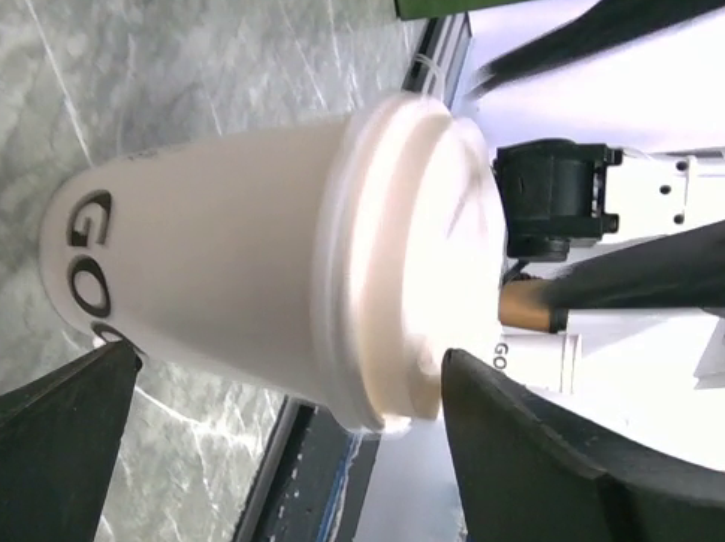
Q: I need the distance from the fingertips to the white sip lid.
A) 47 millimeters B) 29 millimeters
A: A
